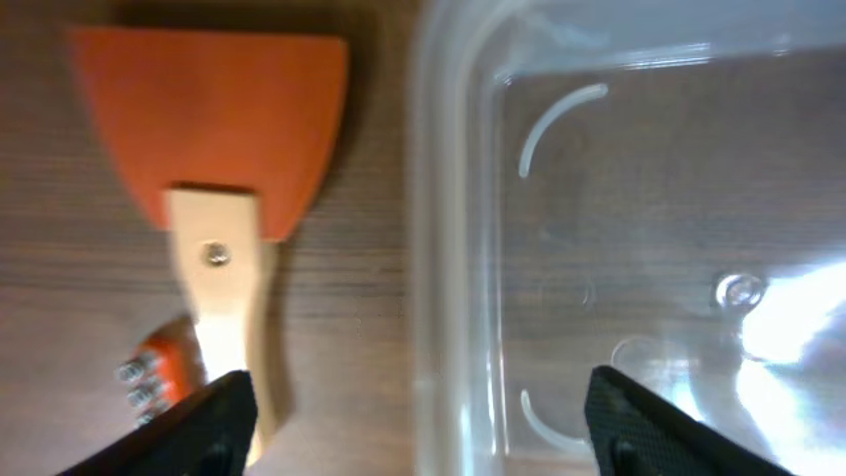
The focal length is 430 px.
Horizontal move in the image needed to bring the container at 627,163 to the orange scraper: left.
The wooden handle is the target; the vertical direction the container at 627,163 needs to travel in the image is down.
Sideways direction for the wooden handle to reach alignment with the gripper, in image terms: right.
In image terms, the vertical direction the wooden handle must move to reach the orange scraper is up.
